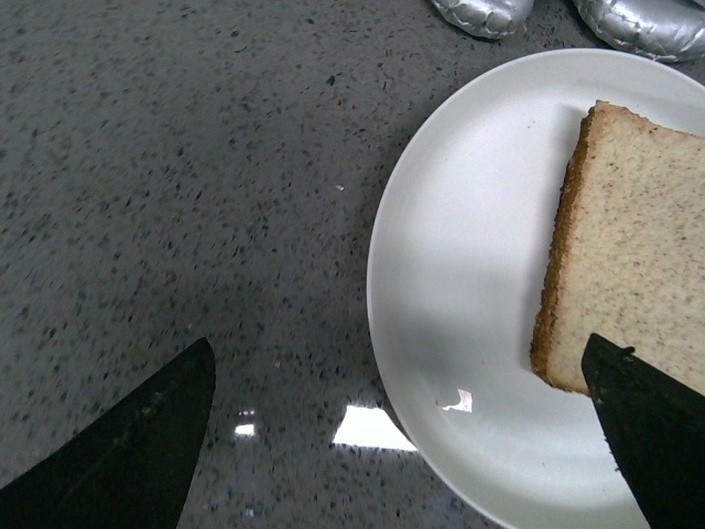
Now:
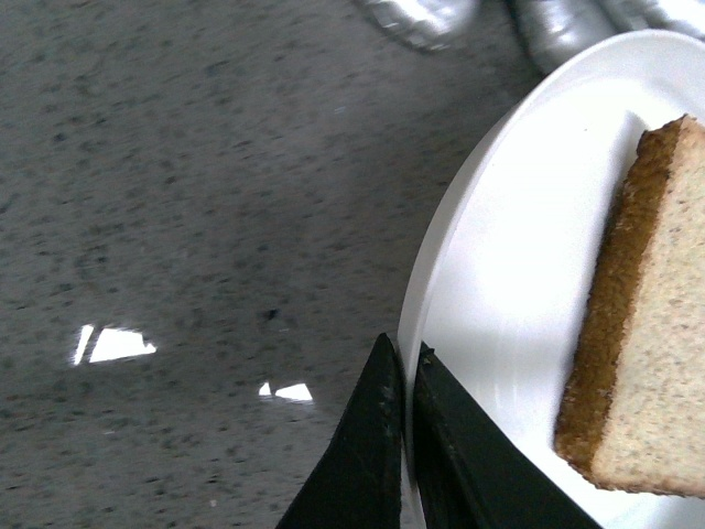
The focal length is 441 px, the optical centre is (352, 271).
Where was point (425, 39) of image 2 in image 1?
[493, 29]
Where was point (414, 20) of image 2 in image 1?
[485, 13]
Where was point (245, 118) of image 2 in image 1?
[361, 109]
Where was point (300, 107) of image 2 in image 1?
[401, 96]
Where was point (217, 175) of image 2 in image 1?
[345, 154]
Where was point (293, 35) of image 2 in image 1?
[390, 45]
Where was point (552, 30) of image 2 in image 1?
[605, 1]
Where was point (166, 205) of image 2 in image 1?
[310, 179]
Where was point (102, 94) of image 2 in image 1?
[261, 105]
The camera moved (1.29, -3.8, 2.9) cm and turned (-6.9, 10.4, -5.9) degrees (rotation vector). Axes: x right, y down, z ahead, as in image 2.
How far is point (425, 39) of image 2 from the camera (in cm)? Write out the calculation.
In image 1: (493, 29)
Lens distortion: small
With the camera's turn undone = (493, 29) rotated by (6.9, -10.4, 5.9) degrees = (443, -19)
Shift in y = -19 − 39 = -58 px
Pixels from centre = -19 − 271 = -290 px
Depth = (focal length × move down − pixels from centre × move ahead) ÷ shift = (441 × (-3.8) − (-290) × 2.9) ÷ (-58) = (-1675.8 − (-841)) ÷ (-58) = -834.8 ÷ (-58) = 14.4 cm
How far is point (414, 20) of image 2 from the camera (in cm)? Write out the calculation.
In image 1: (485, 13)
Lens distortion: small
With the camera's turn undone = (485, 13) rotated by (6.9, -10.4, 5.9) degrees = (437, -38)
Shift in y = -38 − 20 = -58 px
Pixels from centre = -38 − 271 = -309 px
Depth = (focal length × move down − pixels from centre × move ahead) ÷ shift = (441 × (-3.8) − (-309) × 2.9) ÷ (-58) = (-1675.8 − (-896.1)) ÷ (-58) = -779.7 ÷ (-58) = 13.4 cm
